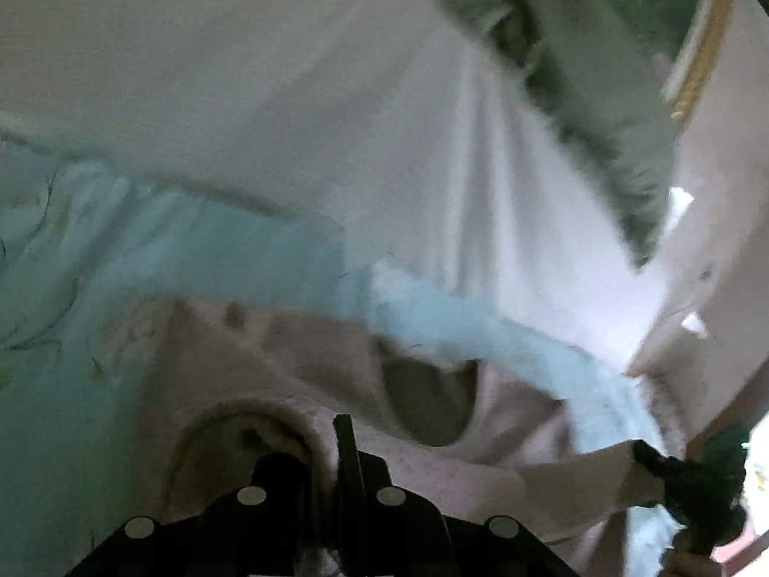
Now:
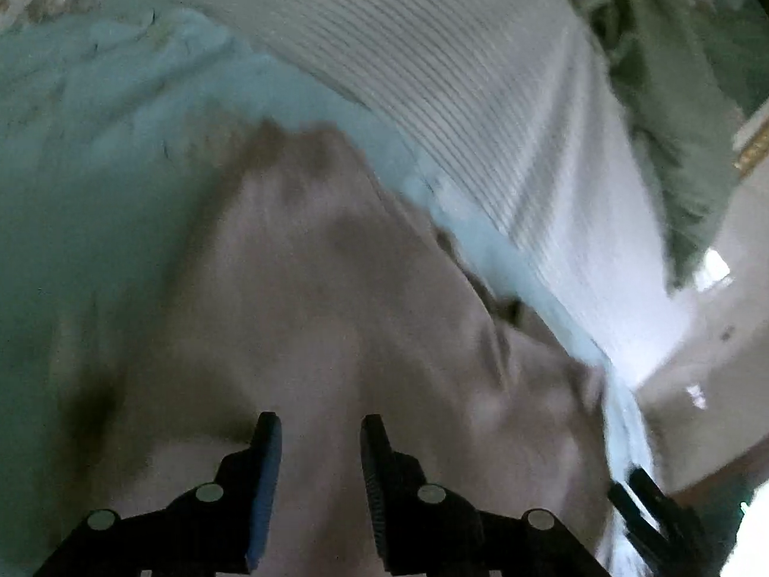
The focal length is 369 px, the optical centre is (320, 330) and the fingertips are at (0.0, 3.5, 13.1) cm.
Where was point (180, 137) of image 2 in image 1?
[105, 344]
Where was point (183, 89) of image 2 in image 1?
[95, 283]
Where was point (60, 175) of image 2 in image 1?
[13, 422]
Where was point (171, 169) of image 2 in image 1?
[104, 386]
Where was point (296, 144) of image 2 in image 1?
[215, 311]
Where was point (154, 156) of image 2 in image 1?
[87, 373]
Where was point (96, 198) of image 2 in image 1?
[50, 440]
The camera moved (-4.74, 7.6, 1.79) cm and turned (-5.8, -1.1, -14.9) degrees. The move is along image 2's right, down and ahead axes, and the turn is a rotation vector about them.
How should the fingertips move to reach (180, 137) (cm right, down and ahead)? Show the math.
Match in image 1: (105, 344)
Lens distortion: too large to triangulate
Estimated depth ≈ 21.1 cm
Right of the camera ≈ -9.5 cm
Down from the camera ≈ -13.0 cm
From the fingertips = (right, down, depth) - fingertips = (-9.5, -13.0, 21.1) - (0.0, 3.5, 13.1) = (-9.5, -16.5, 8.0) cm
Between the fingers? no
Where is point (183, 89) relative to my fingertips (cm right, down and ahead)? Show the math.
Match in image 1: (95, 283)
Lens distortion: too large to triangulate
Estimated depth ≈ 22.7 cm
Right of the camera ≈ -10.7 cm
Down from the camera ≈ -18.7 cm
From the fingertips = (right, down, depth) - fingertips = (-10.7, -18.7, 22.7) - (0.0, 3.5, 13.1) = (-10.7, -22.2, 9.6) cm
Between the fingers? no
